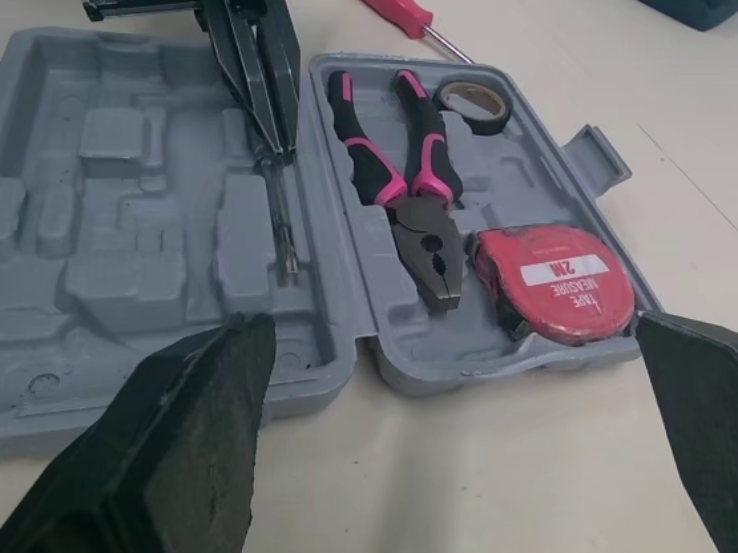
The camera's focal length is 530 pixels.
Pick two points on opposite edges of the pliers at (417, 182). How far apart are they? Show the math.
Real size ≈ 4.5 cm
Edges: (362, 201), (453, 170)
Apparent size = sqrt((453 - 362)^2 + (201 - 170)^2) = 96 px
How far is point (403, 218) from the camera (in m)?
0.22
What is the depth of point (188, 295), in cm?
17.4
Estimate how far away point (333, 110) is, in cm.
25.6
